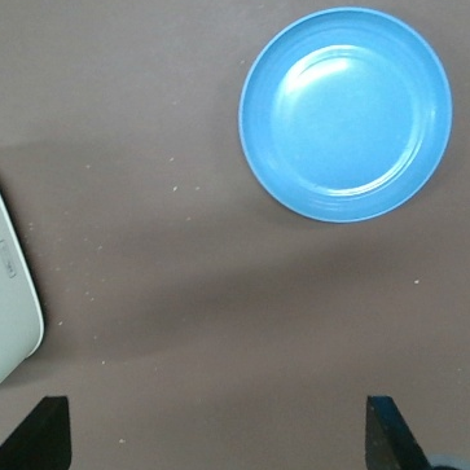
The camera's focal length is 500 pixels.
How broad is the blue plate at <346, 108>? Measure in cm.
approx. 19.9 centimeters
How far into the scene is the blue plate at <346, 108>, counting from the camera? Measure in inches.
approx. 19.1 inches
